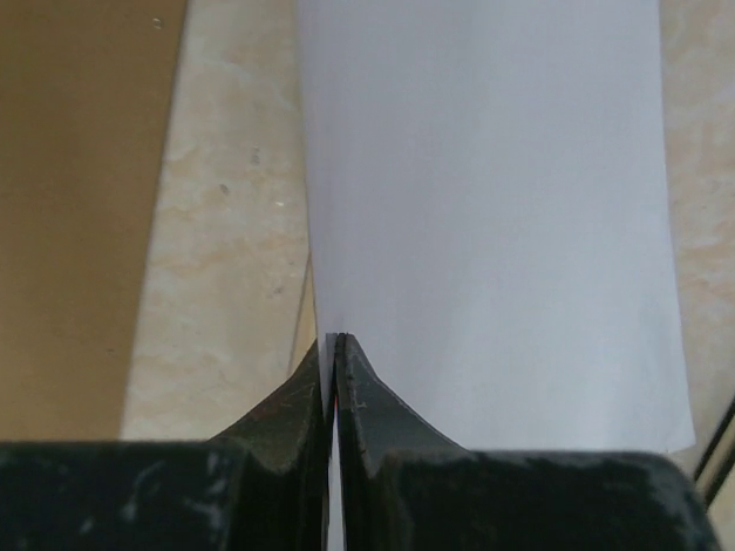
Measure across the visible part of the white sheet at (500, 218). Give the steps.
True size ≈ 21.4 cm
Endpoints: (309, 228), (668, 210)
Size in the image = √((668 - 309)² + (228 - 210)²) = 359 px
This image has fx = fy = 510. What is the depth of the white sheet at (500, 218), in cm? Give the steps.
Depth = focal length × true size / size in the image = 510 × 21.4 / 359 = 30.4 cm
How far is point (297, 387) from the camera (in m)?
0.100
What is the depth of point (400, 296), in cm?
29.3
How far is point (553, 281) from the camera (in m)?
0.300
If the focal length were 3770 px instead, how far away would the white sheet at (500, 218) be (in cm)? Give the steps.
Depth = focal length × true size / size in the image = 3770 × 21.4 / 359 = 224.7 cm
